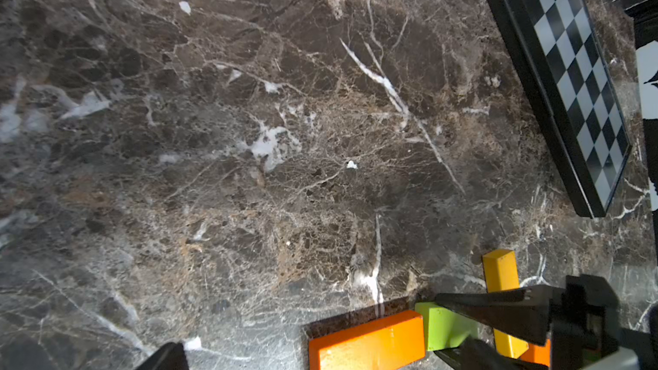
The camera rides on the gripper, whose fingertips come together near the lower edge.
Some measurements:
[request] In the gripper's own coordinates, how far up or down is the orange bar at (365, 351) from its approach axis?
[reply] 0.086 m down.
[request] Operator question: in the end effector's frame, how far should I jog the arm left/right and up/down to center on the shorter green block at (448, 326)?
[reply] 0.101 m to the right, 0.104 m down.
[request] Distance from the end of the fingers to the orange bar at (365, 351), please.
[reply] 0.110 m.
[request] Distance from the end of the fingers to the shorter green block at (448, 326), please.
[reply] 0.172 m.
